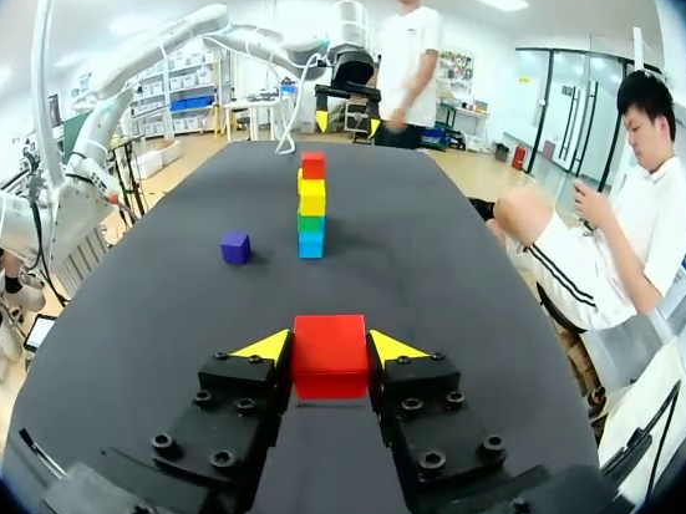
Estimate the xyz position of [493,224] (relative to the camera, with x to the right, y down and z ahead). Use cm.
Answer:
(56.2, -11.2, 86.4)

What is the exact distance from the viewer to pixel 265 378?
6.9 cm

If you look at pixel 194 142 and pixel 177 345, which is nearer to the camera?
pixel 177 345

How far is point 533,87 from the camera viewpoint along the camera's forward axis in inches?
114.20

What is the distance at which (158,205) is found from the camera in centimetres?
43.8

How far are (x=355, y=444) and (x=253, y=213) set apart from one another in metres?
0.385

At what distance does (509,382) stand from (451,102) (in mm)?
4896

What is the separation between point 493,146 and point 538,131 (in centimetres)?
109.4

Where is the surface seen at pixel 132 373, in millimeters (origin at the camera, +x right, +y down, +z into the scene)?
(-213, 125, 185)

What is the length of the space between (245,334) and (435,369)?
224 mm

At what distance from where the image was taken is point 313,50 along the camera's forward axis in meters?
0.468

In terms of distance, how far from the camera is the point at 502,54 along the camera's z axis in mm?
3035

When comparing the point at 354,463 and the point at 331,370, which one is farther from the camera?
the point at 354,463

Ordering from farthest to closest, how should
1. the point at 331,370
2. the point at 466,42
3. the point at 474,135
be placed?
the point at 474,135, the point at 466,42, the point at 331,370

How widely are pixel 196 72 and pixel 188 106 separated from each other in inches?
25.14

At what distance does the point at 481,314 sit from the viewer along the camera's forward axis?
11.41 inches

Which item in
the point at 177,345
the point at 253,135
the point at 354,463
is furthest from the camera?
the point at 253,135

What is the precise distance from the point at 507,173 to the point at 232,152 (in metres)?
3.983

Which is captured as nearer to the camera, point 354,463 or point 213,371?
point 213,371

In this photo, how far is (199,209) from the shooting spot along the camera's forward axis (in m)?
0.434

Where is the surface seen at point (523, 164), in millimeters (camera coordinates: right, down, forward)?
(3223, -1570, 3664)

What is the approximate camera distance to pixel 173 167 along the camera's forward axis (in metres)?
2.623

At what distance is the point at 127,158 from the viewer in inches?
43.61
